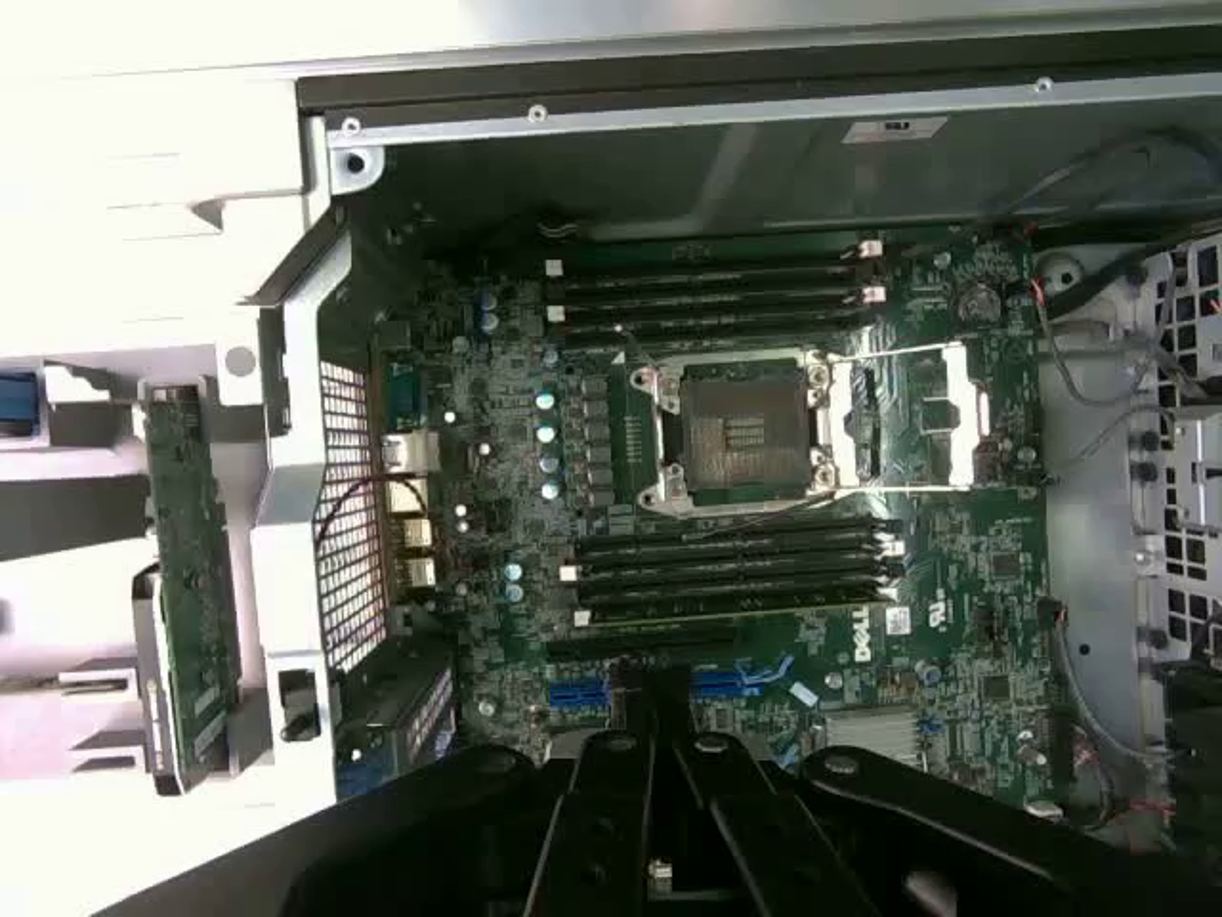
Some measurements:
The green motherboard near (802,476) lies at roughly 34.8 centimeters from the camera.
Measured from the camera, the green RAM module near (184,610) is 29.8 centimeters away.
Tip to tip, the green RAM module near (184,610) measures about 16.0 centimeters.
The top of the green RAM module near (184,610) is 7.8 centimeters above the table.
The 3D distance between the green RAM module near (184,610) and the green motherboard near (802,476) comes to 26.9 centimeters.
